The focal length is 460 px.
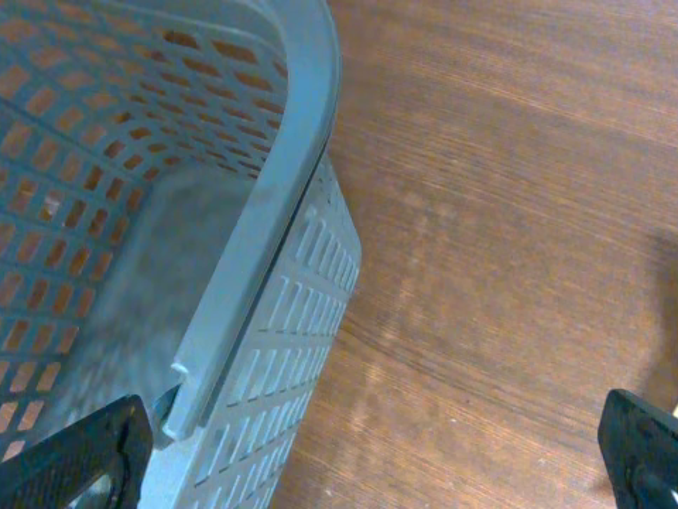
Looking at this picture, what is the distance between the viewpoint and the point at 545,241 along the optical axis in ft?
1.291

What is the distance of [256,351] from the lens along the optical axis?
8.62 inches

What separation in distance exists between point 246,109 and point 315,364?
0.658 ft

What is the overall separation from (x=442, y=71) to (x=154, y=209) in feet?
1.043

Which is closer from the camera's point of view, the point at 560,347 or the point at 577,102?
the point at 560,347

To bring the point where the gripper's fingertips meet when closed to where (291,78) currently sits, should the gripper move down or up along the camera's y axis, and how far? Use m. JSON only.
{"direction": "up", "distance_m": 0.094}

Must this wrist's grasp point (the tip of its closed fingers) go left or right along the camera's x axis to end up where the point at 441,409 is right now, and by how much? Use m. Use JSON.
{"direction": "right", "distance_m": 0.081}

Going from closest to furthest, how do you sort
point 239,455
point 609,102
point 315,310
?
point 239,455 → point 315,310 → point 609,102

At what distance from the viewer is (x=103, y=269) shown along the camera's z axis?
1.475 feet

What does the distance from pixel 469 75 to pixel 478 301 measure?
227mm

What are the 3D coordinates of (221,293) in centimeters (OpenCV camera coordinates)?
(-3.6, 1.2, 14.6)

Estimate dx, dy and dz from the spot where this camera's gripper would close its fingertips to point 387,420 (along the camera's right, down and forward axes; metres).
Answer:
(0.036, 0.111, 0.303)

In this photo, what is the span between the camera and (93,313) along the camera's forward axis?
450mm

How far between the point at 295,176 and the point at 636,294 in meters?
0.344

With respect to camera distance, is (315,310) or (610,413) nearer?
(610,413)

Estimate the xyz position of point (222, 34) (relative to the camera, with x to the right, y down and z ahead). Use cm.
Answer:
(-5.3, -10.1, 21.6)

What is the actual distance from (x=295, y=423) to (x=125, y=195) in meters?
0.262

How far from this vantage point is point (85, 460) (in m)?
0.079

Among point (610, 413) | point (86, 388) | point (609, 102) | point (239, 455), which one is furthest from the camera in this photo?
point (86, 388)

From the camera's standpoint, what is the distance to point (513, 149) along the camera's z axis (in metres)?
0.420

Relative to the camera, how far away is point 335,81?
6.19 inches

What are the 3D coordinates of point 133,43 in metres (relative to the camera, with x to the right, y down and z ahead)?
(-0.115, -0.119, 0.268)

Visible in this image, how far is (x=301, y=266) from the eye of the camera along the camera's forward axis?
24.1cm

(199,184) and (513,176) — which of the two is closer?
(513,176)

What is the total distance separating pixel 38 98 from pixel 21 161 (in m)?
0.048

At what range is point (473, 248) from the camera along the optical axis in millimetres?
410

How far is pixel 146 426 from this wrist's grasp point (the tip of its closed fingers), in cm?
4.7
